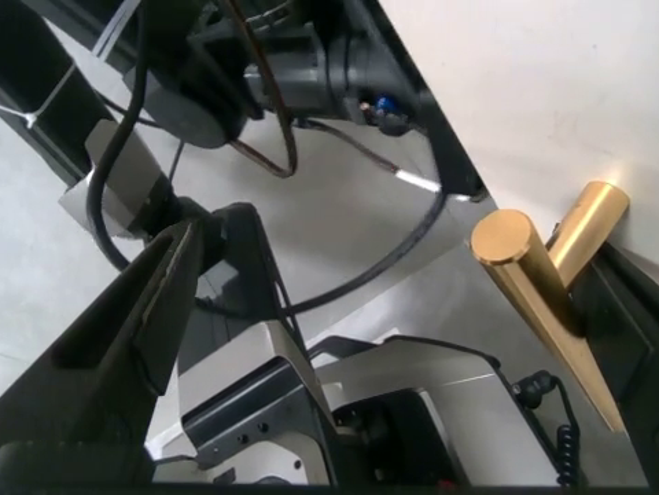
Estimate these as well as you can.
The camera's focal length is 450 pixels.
The distance from the camera to the surface at (x=434, y=257) is 876 mm.
The surface at (x=434, y=257) lies at a distance from the surface at (x=243, y=184) of about 397 mm.
The photo places the surface at (x=445, y=256) at a depth of 879 mm.
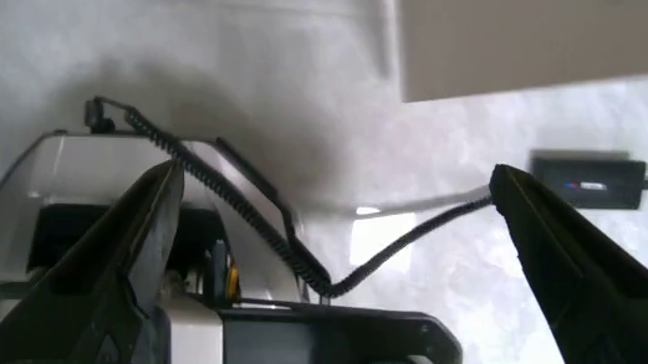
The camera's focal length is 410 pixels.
The distance from the camera to the surface at (x=428, y=157) is 806 mm.
The surface at (x=468, y=172) lies at a distance from the surface at (x=25, y=131) of about 871 mm.
The photo places the surface at (x=340, y=180) at a depth of 812 mm.
